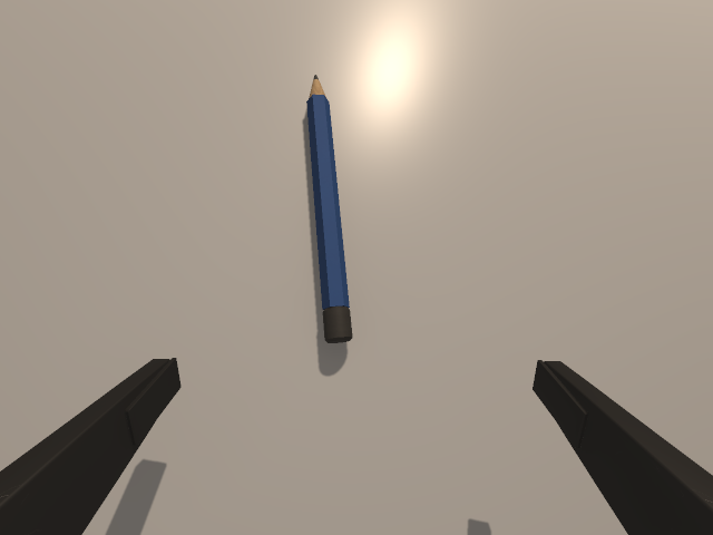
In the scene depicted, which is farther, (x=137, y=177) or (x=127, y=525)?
(x=137, y=177)

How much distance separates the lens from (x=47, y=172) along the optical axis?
5.54 inches

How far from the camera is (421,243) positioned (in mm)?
153

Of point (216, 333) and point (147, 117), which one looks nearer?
point (216, 333)

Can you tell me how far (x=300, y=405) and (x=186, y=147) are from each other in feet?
0.377

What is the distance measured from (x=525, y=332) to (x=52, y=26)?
247 millimetres

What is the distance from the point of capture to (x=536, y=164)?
17.5 cm

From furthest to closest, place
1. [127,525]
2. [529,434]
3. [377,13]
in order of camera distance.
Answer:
[377,13] → [529,434] → [127,525]

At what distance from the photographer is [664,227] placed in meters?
0.174

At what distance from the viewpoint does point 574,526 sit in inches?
4.99

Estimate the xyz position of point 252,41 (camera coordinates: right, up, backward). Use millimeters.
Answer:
(-51, 110, -175)

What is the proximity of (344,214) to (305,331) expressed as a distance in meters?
0.052

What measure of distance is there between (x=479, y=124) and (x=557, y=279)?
8.3 cm

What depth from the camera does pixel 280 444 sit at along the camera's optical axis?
122 millimetres

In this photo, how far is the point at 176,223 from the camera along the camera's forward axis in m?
0.141

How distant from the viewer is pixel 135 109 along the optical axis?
0.154 m

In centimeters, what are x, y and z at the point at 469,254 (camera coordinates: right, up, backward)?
(4.9, 0.6, -15.5)
